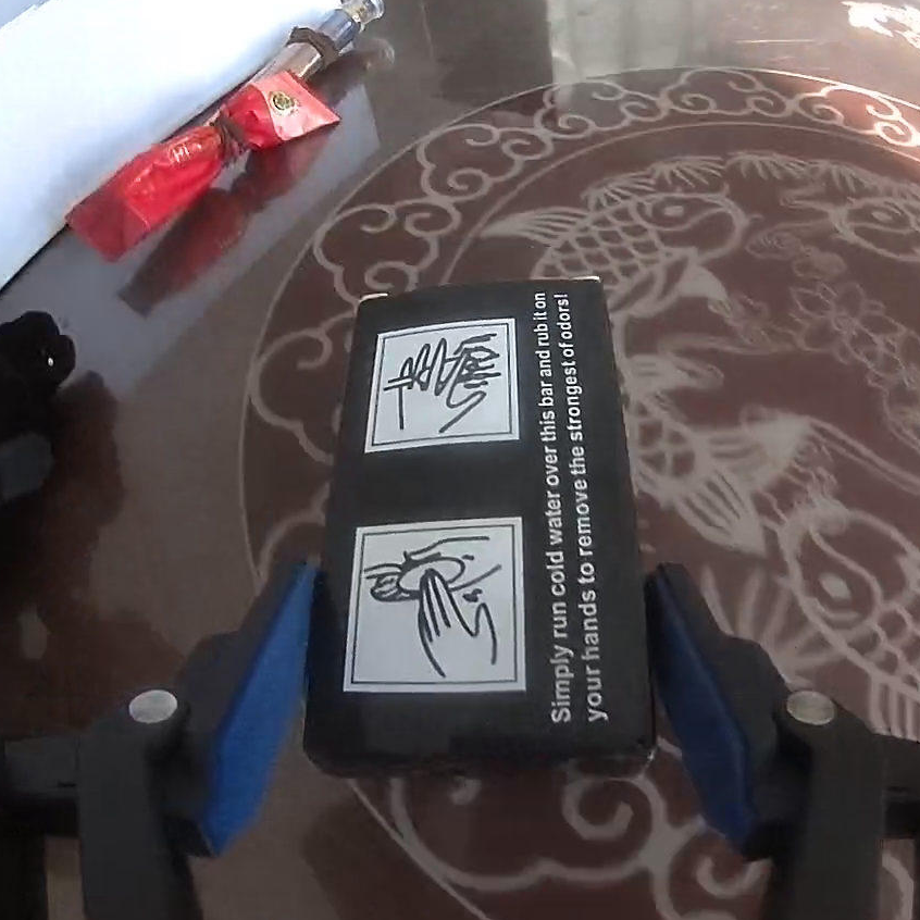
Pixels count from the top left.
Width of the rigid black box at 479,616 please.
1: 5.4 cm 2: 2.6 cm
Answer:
1
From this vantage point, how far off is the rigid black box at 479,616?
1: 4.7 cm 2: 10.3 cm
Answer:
2
